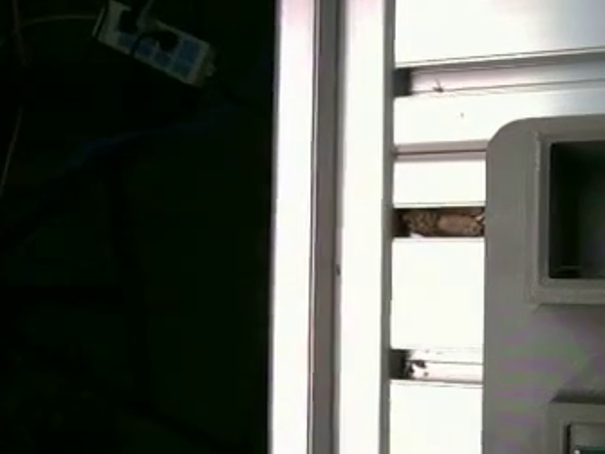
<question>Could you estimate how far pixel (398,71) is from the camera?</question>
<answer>About 196 mm.</answer>
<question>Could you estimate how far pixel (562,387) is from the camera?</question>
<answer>About 164 mm.</answer>
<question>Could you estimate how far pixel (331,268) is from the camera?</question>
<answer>About 199 mm.</answer>
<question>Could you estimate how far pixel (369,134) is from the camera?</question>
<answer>About 193 mm.</answer>
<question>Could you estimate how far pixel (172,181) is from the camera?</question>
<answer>About 1194 mm.</answer>
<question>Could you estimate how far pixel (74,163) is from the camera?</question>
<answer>About 1333 mm.</answer>
